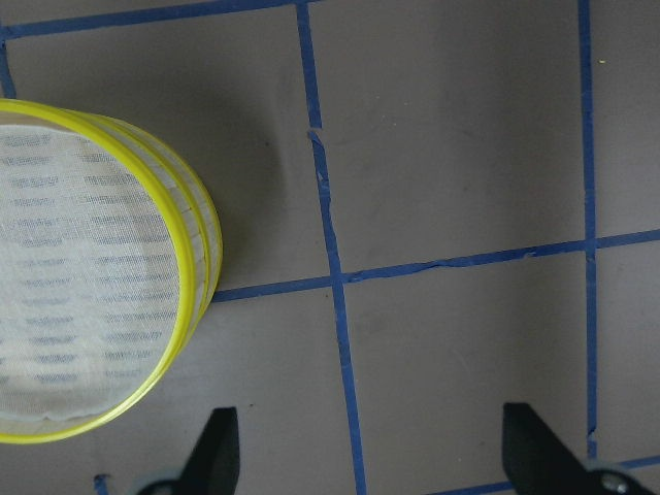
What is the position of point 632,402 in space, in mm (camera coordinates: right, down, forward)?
(299, 154, 474)

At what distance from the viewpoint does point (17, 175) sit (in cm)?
31.2

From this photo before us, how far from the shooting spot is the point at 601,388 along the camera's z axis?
1.537ft

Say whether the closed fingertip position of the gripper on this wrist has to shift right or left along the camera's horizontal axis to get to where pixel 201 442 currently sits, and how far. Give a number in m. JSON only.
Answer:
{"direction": "left", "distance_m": 0.046}

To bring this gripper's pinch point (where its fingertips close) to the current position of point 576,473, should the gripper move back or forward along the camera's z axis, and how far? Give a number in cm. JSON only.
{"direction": "back", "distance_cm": 5.0}

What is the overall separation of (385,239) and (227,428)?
30.8 centimetres

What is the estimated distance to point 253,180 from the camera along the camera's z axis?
409 millimetres

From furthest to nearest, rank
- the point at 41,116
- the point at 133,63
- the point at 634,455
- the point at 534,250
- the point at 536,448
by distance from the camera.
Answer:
the point at 634,455, the point at 534,250, the point at 133,63, the point at 41,116, the point at 536,448

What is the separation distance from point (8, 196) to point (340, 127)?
0.813 ft

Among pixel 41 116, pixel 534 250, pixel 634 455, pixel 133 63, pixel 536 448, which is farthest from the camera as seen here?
pixel 634 455

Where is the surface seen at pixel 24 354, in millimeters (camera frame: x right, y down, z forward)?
(-218, 76, 338)

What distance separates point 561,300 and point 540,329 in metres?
0.033

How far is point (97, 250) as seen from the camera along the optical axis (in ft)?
1.065

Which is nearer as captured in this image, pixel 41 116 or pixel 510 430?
pixel 510 430

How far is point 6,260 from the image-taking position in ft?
1.062

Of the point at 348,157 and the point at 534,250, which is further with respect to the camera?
the point at 534,250

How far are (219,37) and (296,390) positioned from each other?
314 millimetres

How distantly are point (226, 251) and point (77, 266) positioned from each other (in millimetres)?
123

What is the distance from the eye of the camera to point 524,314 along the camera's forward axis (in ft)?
1.471

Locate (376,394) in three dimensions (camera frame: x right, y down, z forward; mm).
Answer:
(42, 139, 454)

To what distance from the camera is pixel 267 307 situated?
0.431m

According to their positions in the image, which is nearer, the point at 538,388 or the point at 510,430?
the point at 510,430

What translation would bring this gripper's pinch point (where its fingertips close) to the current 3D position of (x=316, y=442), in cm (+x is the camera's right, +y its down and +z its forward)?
(-2.7, 13.0, 30.0)

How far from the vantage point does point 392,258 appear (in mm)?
430

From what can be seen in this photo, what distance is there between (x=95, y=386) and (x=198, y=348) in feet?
0.338

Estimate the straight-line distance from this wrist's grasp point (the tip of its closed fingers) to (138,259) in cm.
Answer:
22.2

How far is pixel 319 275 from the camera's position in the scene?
0.429 m
